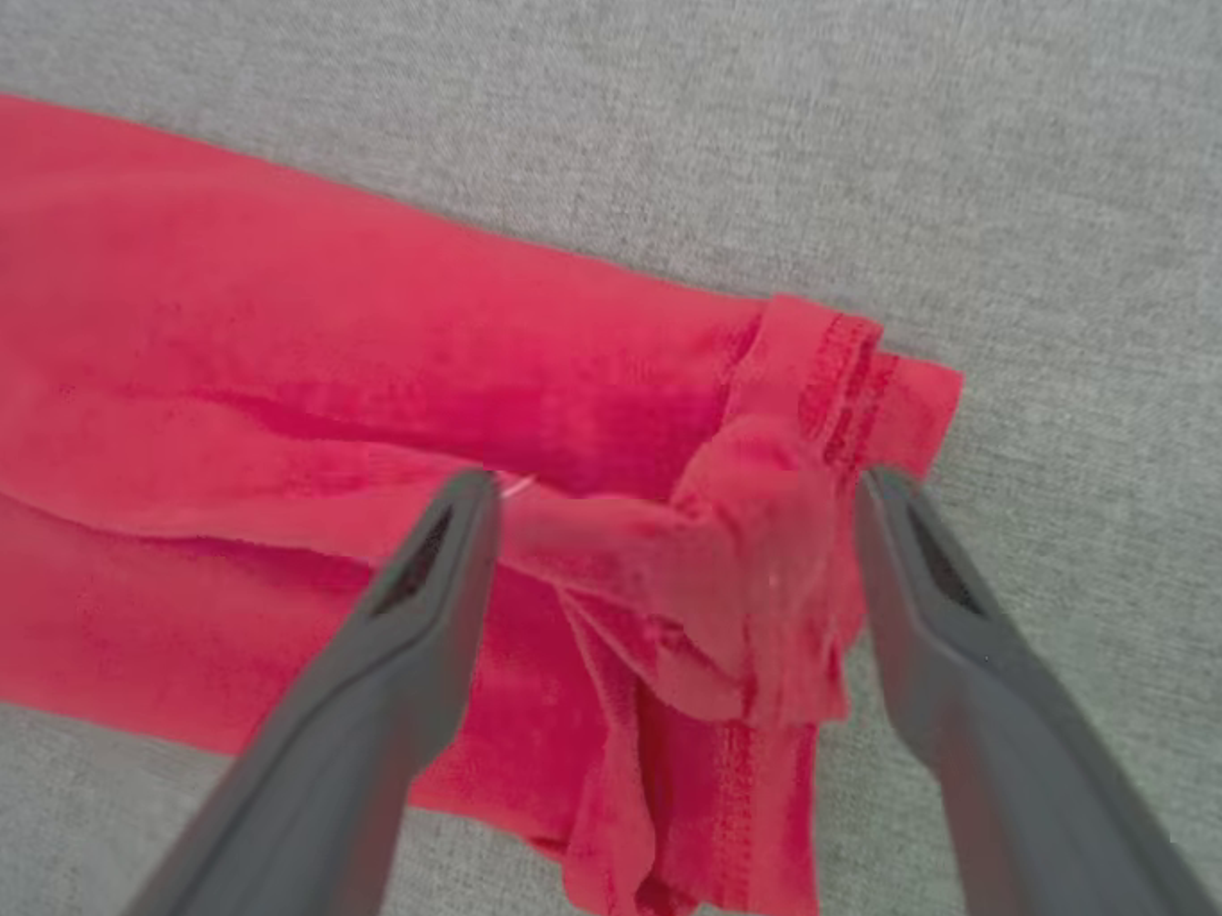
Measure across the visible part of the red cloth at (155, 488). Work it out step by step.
Physical size ≈ 12.3 cm
Opposite edges: (95, 719), (243, 157)
Size in pixels = √((243 − 95)² + (719 − 157)²) = 581 px
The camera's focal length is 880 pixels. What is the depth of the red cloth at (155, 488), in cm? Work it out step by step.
Distance = focal length × physical size / size in pixels = 880 × 12.3 / 581 = 18.6 cm
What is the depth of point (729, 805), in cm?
14.4
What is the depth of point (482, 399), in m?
0.166
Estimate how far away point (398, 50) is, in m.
0.210
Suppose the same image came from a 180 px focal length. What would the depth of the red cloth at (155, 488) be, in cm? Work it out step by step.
Distance = focal length × physical size / size in pixels = 180 × 12.3 / 581 = 3.8 cm
